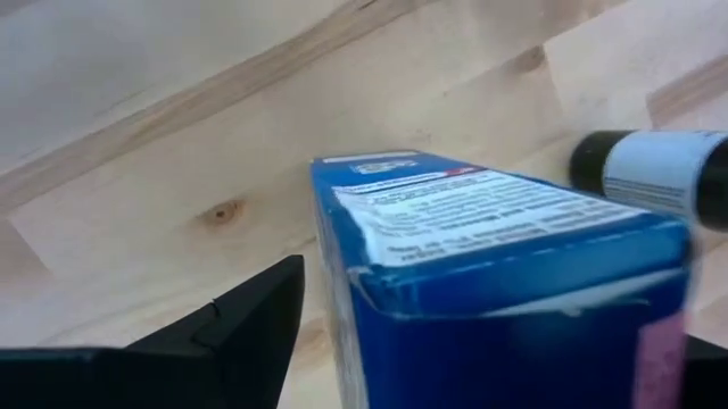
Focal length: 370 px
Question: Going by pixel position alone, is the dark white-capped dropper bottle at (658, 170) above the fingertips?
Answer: Yes.

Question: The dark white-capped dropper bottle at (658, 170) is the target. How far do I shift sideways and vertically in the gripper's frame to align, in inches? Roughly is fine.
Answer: Right: 4 in / up: 1 in.

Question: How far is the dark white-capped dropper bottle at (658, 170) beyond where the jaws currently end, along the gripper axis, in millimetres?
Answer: Roughly 32 mm.

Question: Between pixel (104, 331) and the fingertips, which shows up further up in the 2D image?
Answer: The fingertips.

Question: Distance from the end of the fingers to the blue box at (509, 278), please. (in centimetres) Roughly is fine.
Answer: Roughly 7 cm.

